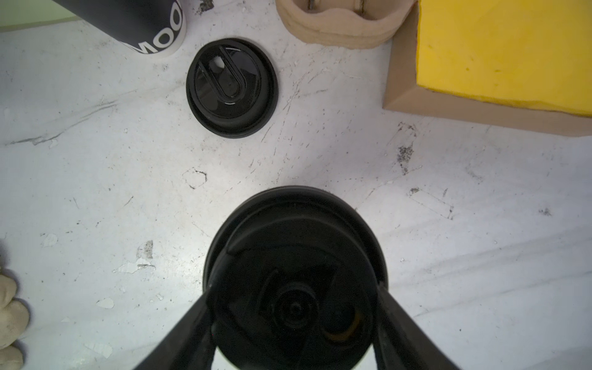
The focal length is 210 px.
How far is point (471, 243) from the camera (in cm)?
21.4
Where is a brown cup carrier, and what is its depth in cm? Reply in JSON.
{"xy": [348, 23], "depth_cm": 14.7}
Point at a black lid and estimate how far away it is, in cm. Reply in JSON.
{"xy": [233, 90], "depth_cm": 19.2}
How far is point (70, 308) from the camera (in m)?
0.217
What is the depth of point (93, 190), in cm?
21.3
